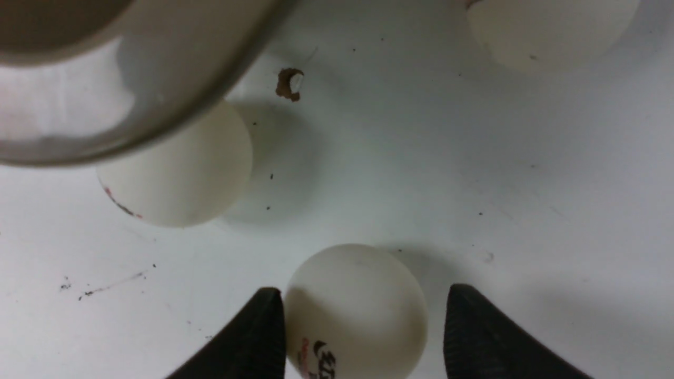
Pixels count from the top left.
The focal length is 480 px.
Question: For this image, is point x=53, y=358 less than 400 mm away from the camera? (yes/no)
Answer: yes

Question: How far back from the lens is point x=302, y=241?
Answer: Looks like 151 mm.

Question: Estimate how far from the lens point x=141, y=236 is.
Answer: Estimated at 157 mm.

